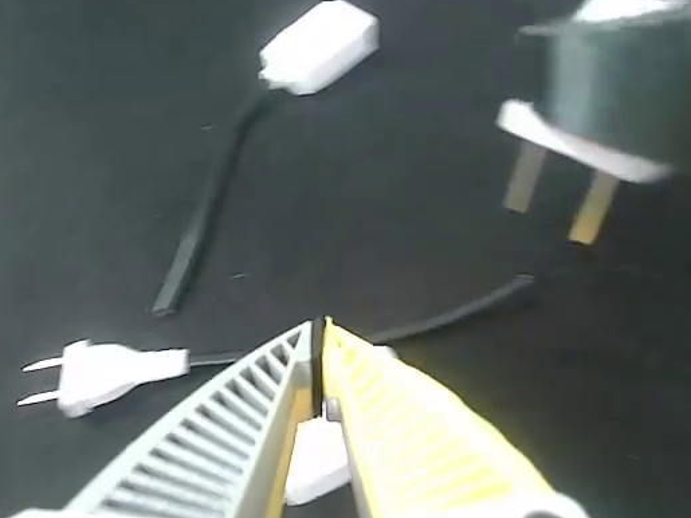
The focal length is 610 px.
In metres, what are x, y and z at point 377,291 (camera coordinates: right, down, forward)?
(0.013, 0.013, 0.239)

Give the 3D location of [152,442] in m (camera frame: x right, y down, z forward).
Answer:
(-0.029, 0.027, 0.092)

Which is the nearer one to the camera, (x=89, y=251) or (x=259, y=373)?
(x=259, y=373)

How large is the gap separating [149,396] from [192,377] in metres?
0.016

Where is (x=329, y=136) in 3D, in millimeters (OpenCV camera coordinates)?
(-8, -58, 286)

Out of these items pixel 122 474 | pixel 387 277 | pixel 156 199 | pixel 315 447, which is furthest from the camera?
pixel 156 199

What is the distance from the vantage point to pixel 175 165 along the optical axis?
28.1 cm

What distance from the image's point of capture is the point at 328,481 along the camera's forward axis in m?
0.194

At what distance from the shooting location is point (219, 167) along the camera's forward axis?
0.279 meters

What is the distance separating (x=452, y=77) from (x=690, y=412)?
183mm

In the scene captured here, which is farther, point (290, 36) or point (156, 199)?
point (290, 36)

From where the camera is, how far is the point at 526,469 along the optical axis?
0.086m

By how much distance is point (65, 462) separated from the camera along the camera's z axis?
0.209 meters

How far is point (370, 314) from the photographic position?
0.766 ft

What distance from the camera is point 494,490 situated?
0.082 meters

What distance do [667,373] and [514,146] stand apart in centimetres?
11.5

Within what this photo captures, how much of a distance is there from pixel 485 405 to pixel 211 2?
27.2cm

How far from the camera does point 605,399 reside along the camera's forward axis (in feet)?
0.692

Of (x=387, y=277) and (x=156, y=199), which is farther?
(x=156, y=199)

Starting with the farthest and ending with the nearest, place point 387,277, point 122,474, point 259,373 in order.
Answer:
point 387,277 > point 259,373 > point 122,474

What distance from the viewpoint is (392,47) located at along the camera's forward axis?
12.50 inches

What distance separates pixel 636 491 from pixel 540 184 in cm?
12.5

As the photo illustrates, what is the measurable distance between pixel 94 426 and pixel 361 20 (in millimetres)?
218
